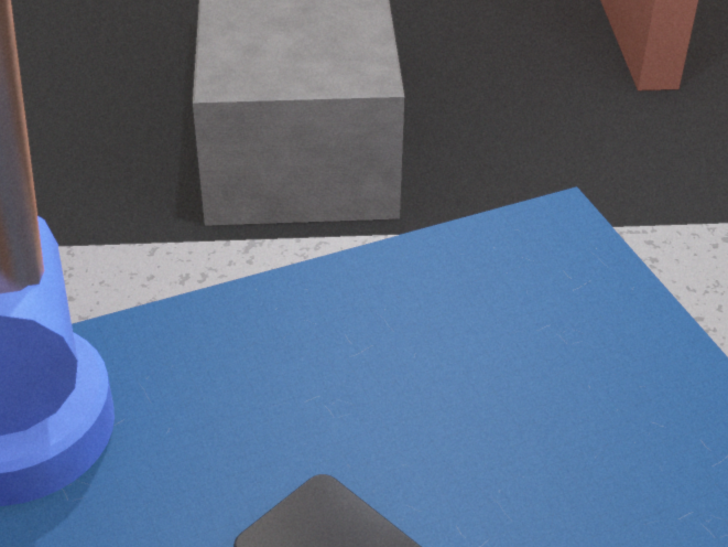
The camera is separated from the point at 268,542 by 63.0 cm.
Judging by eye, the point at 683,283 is 79.5 cm from the camera.
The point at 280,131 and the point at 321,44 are 19.1 cm apart.
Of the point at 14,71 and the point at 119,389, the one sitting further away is the point at 119,389.
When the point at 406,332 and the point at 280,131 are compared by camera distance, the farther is the point at 280,131.
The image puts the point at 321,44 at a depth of 213.6 cm.
